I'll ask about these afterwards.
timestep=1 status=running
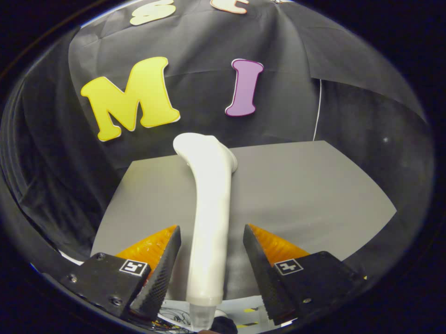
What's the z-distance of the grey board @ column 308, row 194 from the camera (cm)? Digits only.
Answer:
18.8
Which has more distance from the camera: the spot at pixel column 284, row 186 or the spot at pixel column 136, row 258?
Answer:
spot at pixel column 284, row 186
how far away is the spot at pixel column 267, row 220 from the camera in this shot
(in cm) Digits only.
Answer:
16.4
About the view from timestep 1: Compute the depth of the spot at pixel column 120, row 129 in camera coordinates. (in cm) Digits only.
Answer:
50.6
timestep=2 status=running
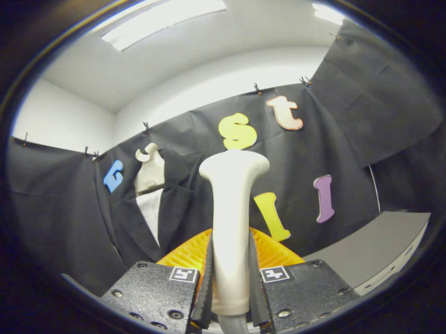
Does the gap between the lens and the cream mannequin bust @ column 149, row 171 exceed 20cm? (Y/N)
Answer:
Y
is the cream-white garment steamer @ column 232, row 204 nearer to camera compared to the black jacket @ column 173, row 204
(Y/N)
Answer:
Y
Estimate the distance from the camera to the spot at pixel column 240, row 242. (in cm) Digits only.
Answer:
10.9
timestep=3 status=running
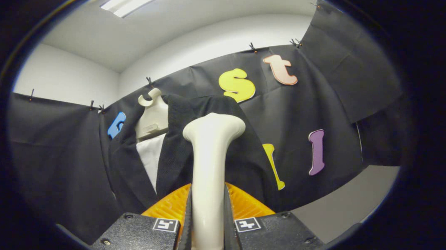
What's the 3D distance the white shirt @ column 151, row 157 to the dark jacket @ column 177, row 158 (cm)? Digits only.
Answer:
6.8
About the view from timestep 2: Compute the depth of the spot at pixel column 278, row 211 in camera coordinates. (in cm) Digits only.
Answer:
69.6
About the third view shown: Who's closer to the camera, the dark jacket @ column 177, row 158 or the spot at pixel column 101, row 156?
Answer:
dark jacket @ column 177, row 158
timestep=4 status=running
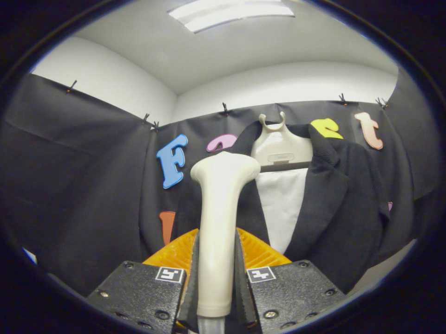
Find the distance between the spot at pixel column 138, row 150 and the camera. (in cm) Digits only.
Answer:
85.2
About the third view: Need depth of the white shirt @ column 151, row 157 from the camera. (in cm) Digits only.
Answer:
24.6
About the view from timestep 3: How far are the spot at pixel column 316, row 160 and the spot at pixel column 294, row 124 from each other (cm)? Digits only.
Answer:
28.1
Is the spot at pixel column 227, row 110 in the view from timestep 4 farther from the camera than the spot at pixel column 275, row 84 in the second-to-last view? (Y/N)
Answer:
Y
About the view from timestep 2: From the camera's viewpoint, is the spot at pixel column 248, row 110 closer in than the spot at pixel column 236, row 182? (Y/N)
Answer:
N
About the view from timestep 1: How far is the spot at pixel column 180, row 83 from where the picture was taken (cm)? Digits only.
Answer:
45.3
